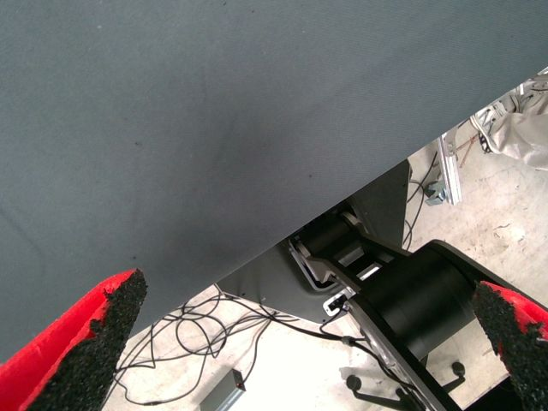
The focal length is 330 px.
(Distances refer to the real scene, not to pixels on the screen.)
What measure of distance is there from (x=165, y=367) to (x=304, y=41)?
135.1cm

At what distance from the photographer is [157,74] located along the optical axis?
0.153m

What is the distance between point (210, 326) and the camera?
4.076 feet

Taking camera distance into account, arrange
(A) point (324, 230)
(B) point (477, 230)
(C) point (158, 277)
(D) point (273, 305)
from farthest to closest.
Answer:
(B) point (477, 230), (D) point (273, 305), (A) point (324, 230), (C) point (158, 277)

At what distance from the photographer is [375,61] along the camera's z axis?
181 millimetres

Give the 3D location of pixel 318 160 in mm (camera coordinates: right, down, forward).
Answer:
(22, -28, 190)

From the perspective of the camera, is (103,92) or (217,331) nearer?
(103,92)

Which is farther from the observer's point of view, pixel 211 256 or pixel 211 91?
pixel 211 256

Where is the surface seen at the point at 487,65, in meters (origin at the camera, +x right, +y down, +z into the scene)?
(0.128, -0.088, 0.203)

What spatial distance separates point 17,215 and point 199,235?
85 mm

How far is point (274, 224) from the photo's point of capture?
0.195 m

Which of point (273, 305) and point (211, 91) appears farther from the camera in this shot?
point (273, 305)

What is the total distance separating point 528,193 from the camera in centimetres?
155.5

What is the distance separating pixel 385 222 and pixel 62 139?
86.9 centimetres

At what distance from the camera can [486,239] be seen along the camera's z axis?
1574 millimetres

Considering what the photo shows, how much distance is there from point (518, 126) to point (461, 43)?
1222mm

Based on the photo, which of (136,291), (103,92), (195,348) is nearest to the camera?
(136,291)

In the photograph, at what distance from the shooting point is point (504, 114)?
1.210 m

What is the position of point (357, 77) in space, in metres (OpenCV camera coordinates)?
(0.043, -0.072, 0.182)

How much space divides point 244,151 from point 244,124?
0.014m

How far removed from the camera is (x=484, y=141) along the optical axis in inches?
52.50

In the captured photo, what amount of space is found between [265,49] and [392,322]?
1.277ft

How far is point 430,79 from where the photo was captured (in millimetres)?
194
